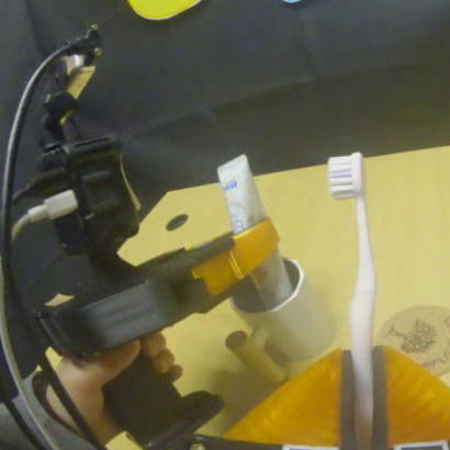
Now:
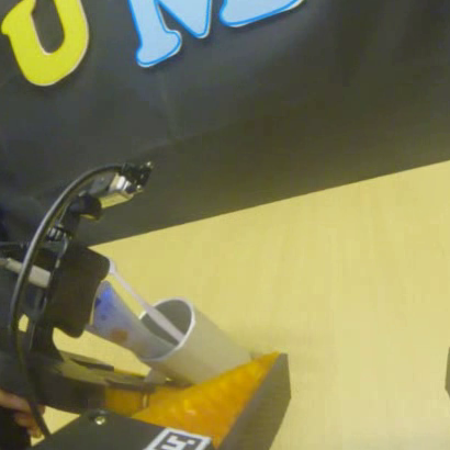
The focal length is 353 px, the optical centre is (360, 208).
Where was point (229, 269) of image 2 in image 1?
[383, 212]
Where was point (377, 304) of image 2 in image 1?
out of view
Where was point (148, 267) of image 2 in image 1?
[283, 207]
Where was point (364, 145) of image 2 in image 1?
out of view
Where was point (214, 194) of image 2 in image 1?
[352, 139]
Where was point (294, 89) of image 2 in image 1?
out of view
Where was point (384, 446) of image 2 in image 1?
out of view
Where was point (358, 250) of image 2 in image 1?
out of view
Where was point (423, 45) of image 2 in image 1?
out of view
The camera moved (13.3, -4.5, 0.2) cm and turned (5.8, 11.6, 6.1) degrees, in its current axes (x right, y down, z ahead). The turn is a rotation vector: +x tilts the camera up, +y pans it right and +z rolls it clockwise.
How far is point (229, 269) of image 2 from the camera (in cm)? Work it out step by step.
Match in image 1: (383, 212)
Lens distortion: too large to triangulate
Depth by eye ≈ 50.8 cm
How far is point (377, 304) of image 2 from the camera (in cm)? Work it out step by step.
Match in image 1: out of view, so can't triangulate
Depth by eye ≈ 37.9 cm
